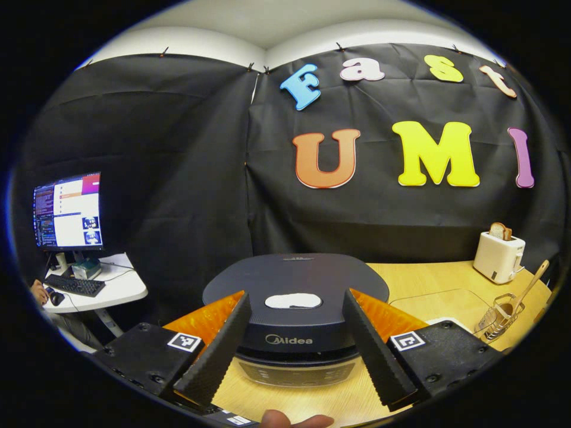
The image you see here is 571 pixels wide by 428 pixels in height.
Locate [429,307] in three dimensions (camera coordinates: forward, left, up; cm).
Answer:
(31.7, -35.8, -27.2)

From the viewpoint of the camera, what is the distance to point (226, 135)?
85.8cm

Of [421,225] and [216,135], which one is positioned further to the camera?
[216,135]

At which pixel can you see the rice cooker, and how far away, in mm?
(296, 309), 149 mm

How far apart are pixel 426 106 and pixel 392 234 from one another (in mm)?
602

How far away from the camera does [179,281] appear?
0.770m

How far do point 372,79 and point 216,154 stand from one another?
0.833 metres

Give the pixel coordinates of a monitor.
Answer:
(68, 211)

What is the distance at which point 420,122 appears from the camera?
495mm

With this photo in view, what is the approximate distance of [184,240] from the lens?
2.581 ft

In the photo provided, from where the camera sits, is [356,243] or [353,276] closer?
[353,276]

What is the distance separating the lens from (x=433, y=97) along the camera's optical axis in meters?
0.424

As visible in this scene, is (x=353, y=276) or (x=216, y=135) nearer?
(x=353, y=276)

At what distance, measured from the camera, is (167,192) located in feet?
2.354

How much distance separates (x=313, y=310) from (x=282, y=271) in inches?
3.64

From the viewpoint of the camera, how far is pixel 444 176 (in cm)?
48.3

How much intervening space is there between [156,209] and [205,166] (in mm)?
320

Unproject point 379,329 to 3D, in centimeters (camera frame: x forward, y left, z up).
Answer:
(7.8, -5.1, -7.4)

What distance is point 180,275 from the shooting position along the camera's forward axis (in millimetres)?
774
